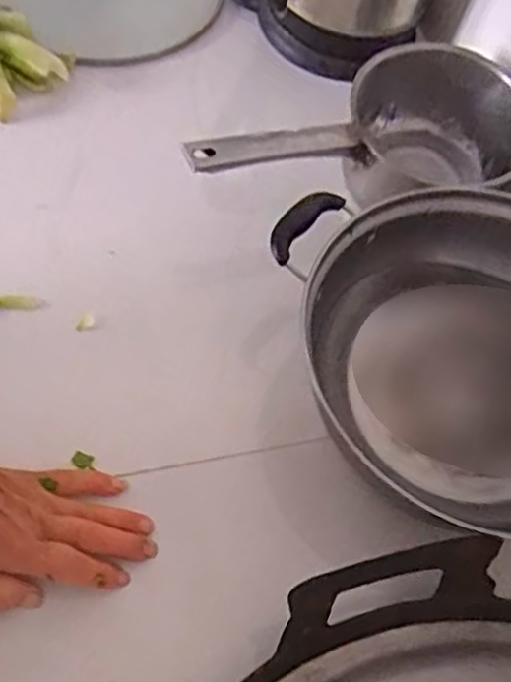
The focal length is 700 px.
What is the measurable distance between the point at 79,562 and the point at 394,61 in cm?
48.3

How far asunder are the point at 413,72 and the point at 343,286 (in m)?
0.215

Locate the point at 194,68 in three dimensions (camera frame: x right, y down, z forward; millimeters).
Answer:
(-56, -240, 685)

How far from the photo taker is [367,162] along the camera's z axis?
1.886 ft

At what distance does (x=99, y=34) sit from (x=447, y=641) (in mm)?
632

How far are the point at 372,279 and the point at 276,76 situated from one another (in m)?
0.259

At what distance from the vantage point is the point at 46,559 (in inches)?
15.70

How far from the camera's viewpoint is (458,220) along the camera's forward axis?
21.86 inches

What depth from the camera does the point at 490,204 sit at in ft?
1.801

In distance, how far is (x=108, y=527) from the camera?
16.73 inches

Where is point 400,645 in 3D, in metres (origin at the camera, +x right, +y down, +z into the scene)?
(0.090, 0.189, 0.410)

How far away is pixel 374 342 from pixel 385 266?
6.1 centimetres

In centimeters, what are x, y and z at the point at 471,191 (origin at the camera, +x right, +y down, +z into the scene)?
(15.8, -10.5, 54.6)

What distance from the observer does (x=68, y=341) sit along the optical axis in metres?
0.520

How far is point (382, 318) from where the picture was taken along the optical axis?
55.4 cm

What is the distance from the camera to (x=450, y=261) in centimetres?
56.6

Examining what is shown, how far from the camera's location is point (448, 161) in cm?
67.2
